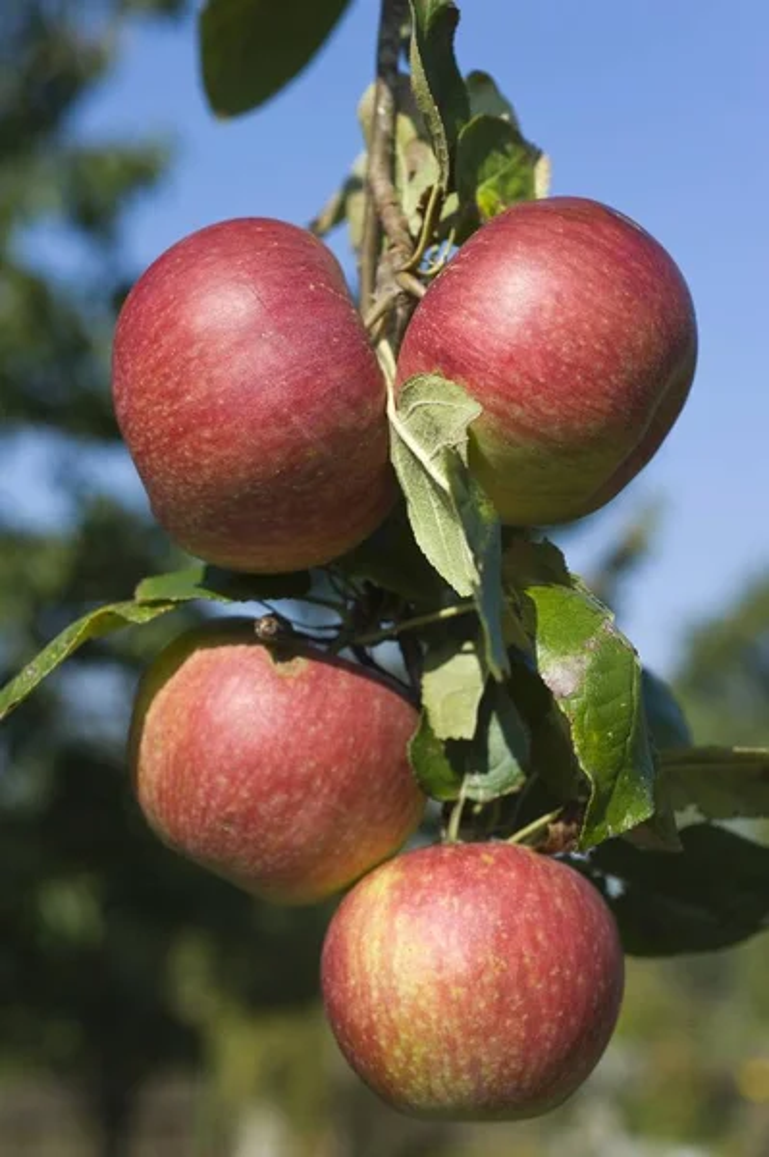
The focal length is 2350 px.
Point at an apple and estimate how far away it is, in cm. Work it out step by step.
Pixel: (255, 400)
Edges: (212, 226), (293, 569)
Size in the image = √((293 − 212)² + (569 − 226)²) = 352 px
Real size ≈ 7.9 cm
Depth = focal length × real size ÷ size in the image = 2350 × 7.9 ÷ 352 = 52.7 cm
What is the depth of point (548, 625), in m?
0.508
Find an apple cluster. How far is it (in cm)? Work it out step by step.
Pixel: (330, 724)
Edges: (315, 238), (407, 1109)
Size in the image = √((407 − 315)² + (1109 − 238)²) = 876 px
Real size ≈ 19.6 cm
Depth = focal length × real size ÷ size in the image = 2350 × 19.6 ÷ 876 = 52.6 cm
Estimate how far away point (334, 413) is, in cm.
51.9
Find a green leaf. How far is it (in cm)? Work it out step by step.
Pixel: (450, 498)
Edges: (415, 378), (500, 675)
Size in the image = √((500 − 415)² + (675 − 378)²) = 309 px
Real size ≈ 6.6 cm
Depth = focal length × real size ÷ size in the image = 2350 × 6.6 ÷ 309 = 50.2 cm
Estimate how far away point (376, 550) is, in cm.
55.4
